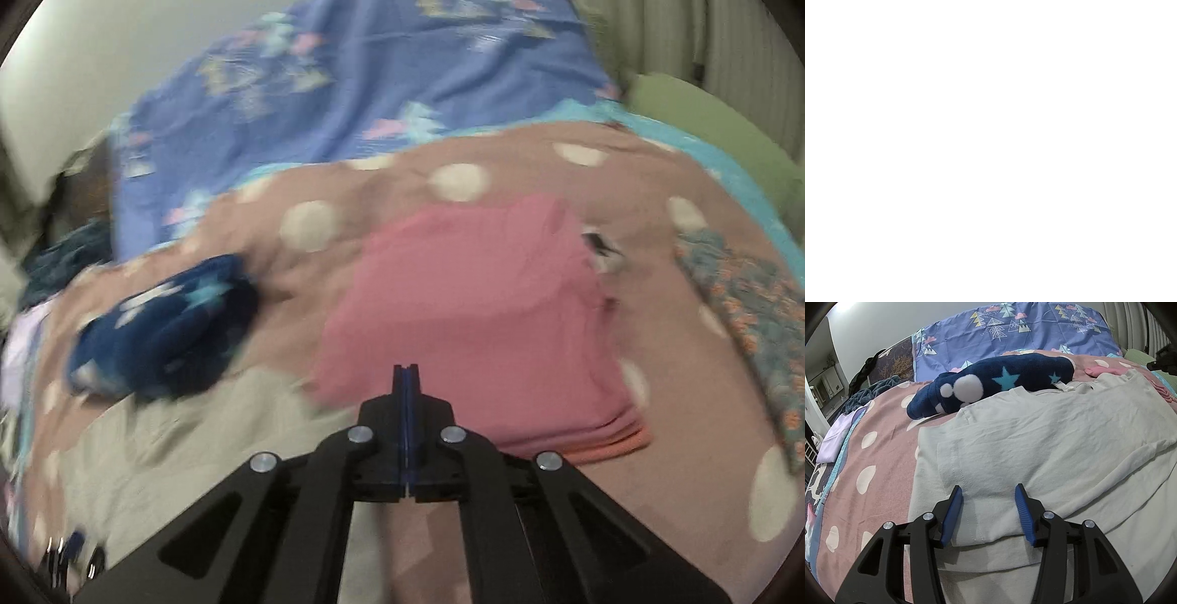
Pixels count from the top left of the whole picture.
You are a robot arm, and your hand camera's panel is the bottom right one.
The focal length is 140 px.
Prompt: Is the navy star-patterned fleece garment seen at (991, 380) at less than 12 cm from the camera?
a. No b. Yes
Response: a

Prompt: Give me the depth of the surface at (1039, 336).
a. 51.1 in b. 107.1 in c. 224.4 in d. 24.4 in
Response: d

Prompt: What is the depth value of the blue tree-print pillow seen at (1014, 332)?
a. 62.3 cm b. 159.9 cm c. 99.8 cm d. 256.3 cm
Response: a

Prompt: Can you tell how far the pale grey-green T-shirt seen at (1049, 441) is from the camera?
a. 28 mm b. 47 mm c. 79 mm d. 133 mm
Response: d

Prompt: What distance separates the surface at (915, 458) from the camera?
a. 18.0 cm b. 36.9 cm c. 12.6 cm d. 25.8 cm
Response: a

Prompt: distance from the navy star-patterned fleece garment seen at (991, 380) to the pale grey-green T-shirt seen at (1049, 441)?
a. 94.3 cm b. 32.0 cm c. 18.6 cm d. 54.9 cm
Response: c

